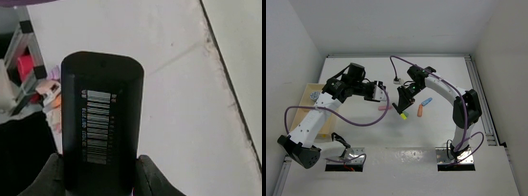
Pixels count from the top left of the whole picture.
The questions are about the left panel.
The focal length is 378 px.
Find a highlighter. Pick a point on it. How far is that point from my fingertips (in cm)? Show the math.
Where the fingertips would meet: at (102, 162), depth ≈ 14.9 cm
Highlighter: at (100, 133), depth ≈ 11.8 cm
Forward = object depth − fingertip depth = 11.8 − 14.9 = -3.1 cm
Right of the fingertips ≈ 0.0 cm
Down from the fingertips ≈ -1.4 cm
Distance = √(forward² + right² + down²) = √((-3.1)² + 0.0² + (-1.4)²) = 3.4 cm
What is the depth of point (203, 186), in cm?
42.1
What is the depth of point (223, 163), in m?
0.383
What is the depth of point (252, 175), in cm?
35.3
